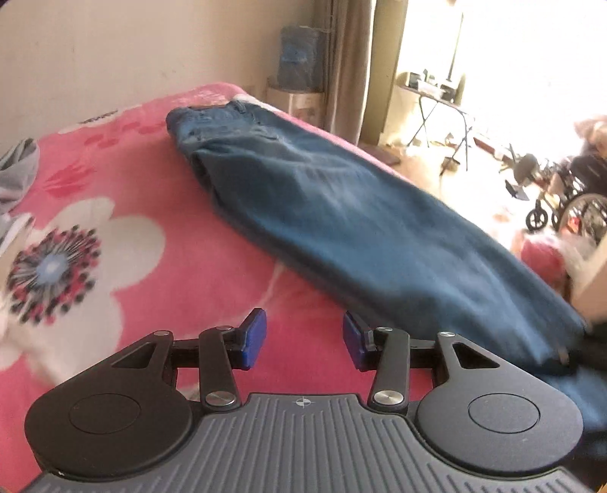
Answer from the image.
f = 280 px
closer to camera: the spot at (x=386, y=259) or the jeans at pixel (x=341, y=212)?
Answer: The spot at (x=386, y=259)
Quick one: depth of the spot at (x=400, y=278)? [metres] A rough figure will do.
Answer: ~0.21 m
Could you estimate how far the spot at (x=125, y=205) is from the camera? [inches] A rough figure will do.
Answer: ~11 in
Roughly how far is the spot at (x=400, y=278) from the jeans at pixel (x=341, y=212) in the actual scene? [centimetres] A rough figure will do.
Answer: ~9 cm
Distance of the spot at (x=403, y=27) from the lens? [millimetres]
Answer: ~1214 mm
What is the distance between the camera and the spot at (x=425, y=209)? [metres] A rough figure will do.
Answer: ~0.29 m
